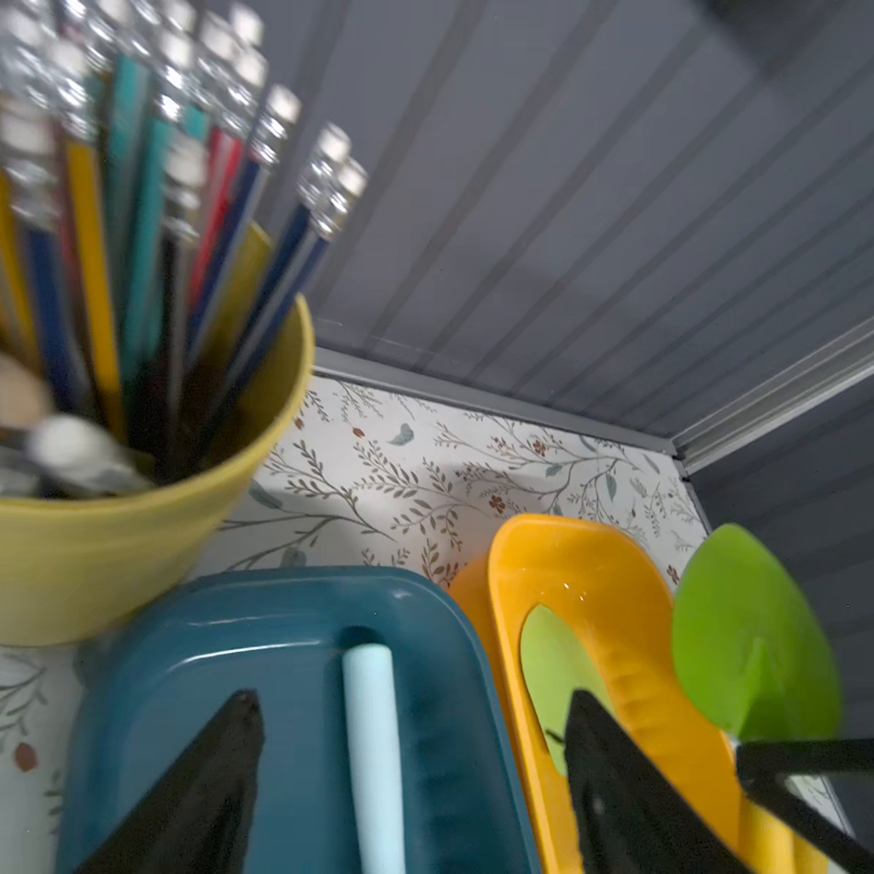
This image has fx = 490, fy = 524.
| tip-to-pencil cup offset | 8.8 cm left, then 1.3 cm up, then 2.3 cm forward |
